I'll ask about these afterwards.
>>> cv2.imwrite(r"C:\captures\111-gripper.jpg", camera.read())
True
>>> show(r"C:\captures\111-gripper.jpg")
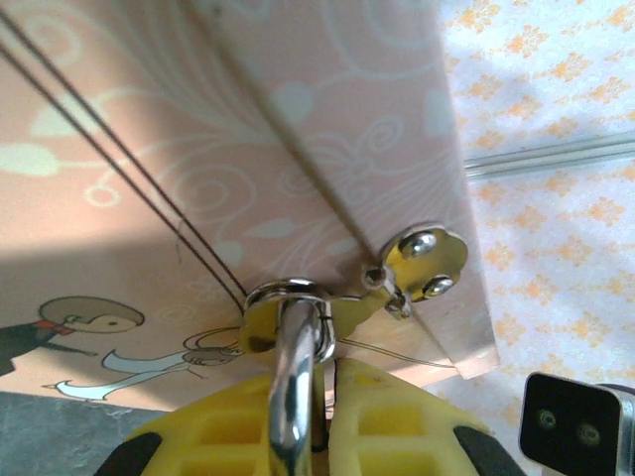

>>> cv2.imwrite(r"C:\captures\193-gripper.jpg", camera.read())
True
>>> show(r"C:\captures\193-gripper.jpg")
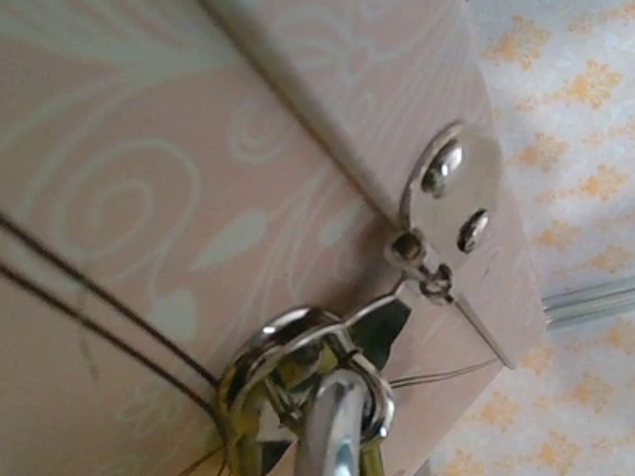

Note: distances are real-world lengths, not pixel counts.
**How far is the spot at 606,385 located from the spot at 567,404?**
about 57 millimetres

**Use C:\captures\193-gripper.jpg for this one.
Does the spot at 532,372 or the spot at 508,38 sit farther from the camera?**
the spot at 532,372

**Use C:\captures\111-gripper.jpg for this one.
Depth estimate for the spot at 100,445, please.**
about 149 millimetres

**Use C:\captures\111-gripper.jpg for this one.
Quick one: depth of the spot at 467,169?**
about 834 millimetres

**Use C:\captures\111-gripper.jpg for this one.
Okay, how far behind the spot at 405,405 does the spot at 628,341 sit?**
about 548 millimetres

